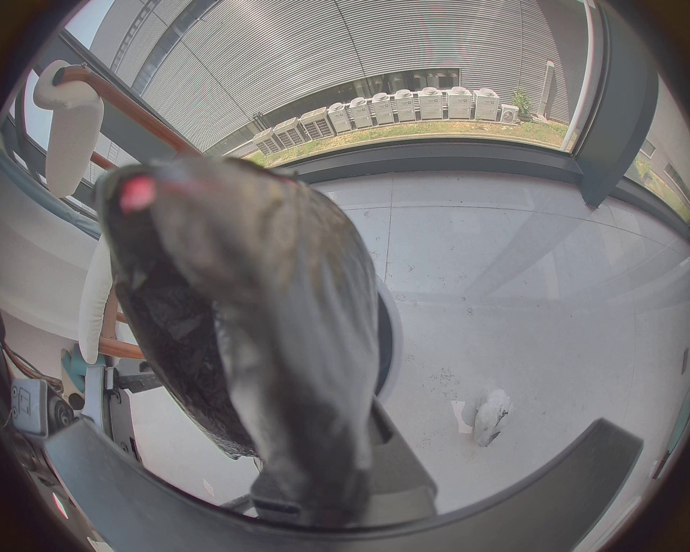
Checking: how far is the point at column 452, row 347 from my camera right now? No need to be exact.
roughly 35 centimetres
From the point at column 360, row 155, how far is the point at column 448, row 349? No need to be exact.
roughly 60 centimetres
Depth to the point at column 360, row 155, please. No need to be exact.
roughly 54 centimetres
